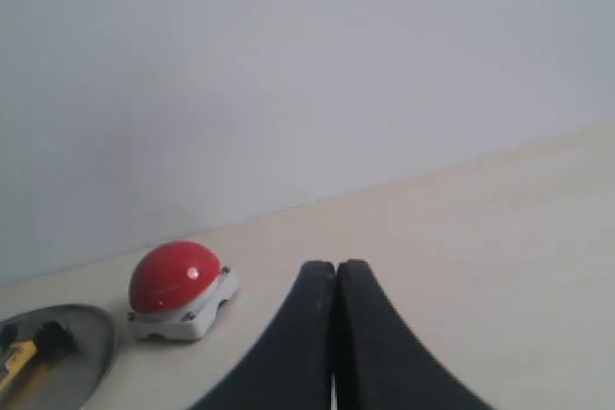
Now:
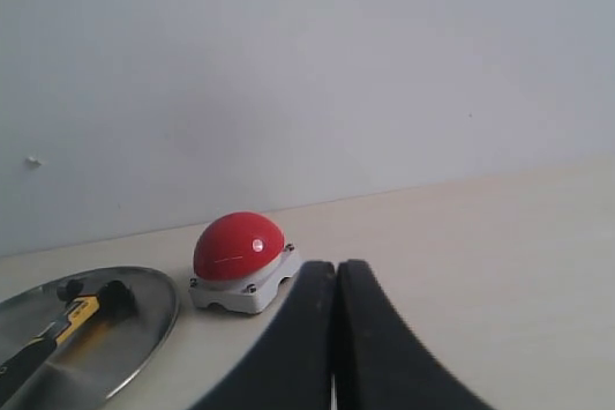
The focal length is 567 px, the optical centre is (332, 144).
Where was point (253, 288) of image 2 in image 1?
[191, 315]
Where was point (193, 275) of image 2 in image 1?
[129, 309]
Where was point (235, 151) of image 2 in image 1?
[165, 177]
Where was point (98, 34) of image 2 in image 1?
[10, 72]
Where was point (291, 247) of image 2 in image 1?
[227, 270]
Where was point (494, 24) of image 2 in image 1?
[403, 37]
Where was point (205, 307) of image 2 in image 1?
[145, 339]
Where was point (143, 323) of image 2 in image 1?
[84, 362]
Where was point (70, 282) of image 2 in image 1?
[6, 327]
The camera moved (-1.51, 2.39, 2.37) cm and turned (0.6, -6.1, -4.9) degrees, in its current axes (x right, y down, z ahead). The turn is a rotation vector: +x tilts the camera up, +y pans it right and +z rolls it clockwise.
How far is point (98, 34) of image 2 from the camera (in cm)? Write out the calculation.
Match in image 1: (10, 72)
Lens distortion: small
With the camera's turn undone = (10, 72) rotated by (-0.6, 6.1, 4.9) degrees = (92, 58)
Shift in y = 58 - 34 = 24 px
Pixels from centre = 58 - 144 = -86 px
Depth = (focal length * move down - pixels from centre * move ahead) / shift = (567 * 2.39 - (-86) * 2.37) / 24 = (1355.13 - (-203.82)) / 24 = 1558.95 / 24 = 65.0 cm
